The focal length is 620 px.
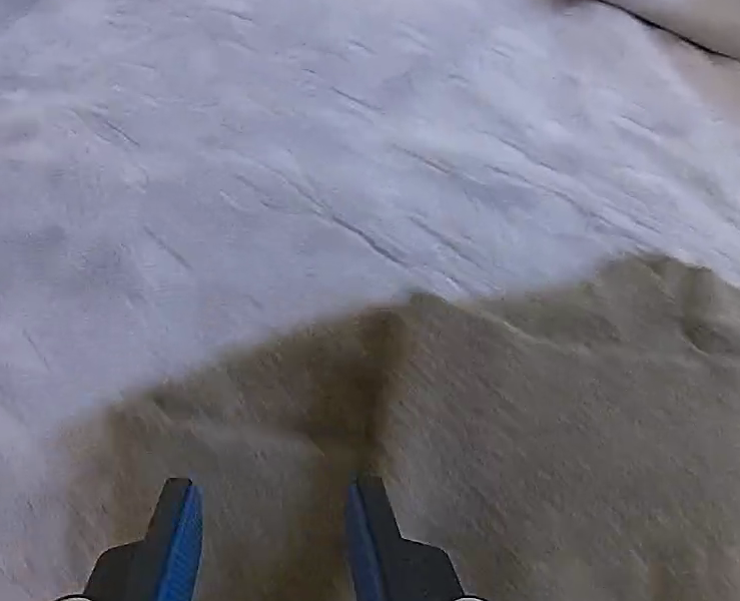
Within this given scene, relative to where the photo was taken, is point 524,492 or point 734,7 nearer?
point 524,492

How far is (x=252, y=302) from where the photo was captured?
0.660ft

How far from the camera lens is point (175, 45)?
0.894 feet

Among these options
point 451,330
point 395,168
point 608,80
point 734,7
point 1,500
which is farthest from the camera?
point 734,7

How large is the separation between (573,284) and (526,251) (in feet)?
0.075

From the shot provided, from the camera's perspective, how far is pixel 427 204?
24.3cm

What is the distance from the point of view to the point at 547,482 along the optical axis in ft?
0.603

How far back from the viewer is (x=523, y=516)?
177mm

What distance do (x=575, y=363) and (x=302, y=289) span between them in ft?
0.324

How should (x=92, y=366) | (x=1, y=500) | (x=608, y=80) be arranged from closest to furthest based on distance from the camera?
1. (x=1, y=500)
2. (x=92, y=366)
3. (x=608, y=80)

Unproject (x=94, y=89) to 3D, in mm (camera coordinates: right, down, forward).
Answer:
(-119, -97, 245)

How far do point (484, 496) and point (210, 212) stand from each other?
135 mm

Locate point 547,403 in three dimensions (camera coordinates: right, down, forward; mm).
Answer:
(60, 33, 199)

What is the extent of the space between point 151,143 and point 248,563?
0.164 metres

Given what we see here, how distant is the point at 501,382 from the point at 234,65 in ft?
0.608

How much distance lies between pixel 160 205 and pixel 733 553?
24.5 cm

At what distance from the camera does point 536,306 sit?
219 mm

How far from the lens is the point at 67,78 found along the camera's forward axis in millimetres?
247

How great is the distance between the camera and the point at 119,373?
17.7 centimetres

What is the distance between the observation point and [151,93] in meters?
0.249

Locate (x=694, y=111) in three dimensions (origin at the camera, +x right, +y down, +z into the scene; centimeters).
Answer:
(20.9, -11.9, 34.1)

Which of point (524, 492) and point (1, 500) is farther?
point (524, 492)

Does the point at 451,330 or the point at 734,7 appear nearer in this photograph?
the point at 451,330
